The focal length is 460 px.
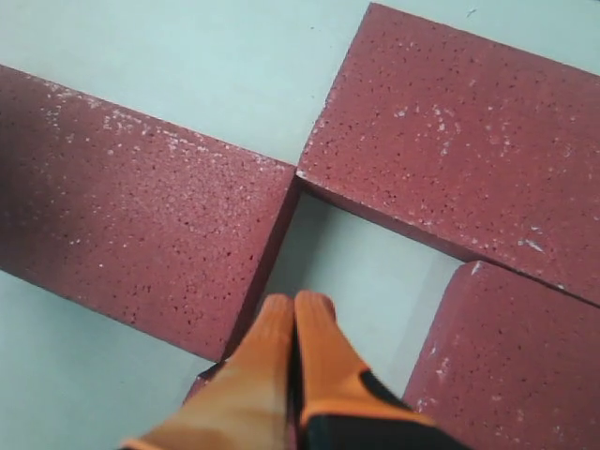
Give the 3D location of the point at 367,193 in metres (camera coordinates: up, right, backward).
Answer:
(0.007, 0.040, -0.261)

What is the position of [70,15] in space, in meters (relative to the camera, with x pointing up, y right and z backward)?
(0.148, -0.177, -0.363)

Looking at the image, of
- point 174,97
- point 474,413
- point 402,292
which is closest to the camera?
point 474,413

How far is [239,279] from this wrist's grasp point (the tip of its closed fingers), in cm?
14.6

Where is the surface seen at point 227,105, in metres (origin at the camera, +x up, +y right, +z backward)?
(0.072, -0.051, -0.334)

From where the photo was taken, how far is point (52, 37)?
0.36 meters

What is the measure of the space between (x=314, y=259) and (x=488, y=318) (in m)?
0.11

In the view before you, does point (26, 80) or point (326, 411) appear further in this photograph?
point (26, 80)

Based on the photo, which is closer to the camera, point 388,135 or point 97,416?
point 388,135

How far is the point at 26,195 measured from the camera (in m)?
0.29

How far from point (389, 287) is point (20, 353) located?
0.26 meters

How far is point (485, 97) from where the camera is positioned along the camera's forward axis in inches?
10.32

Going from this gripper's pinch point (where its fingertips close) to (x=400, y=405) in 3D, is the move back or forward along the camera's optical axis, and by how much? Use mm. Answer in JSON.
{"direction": "back", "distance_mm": 49}

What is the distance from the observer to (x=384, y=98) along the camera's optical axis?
0.27 metres

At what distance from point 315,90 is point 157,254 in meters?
0.16

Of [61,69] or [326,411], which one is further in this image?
[61,69]

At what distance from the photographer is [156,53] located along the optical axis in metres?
0.35

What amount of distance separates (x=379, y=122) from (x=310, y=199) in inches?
2.97

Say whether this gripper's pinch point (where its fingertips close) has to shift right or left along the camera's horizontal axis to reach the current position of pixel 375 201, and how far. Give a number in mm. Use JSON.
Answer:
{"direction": "right", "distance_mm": 44}

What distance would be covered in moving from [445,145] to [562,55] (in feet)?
0.40

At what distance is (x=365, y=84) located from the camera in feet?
0.90

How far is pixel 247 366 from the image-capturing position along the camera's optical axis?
81mm

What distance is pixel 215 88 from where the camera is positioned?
0.34 m

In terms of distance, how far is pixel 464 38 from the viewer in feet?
0.89

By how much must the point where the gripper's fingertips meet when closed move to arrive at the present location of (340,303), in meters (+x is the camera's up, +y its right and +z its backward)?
(-0.032, 0.028, -0.181)

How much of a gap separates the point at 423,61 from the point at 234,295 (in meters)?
0.17

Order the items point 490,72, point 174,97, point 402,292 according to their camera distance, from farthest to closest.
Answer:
point 174,97 → point 402,292 → point 490,72
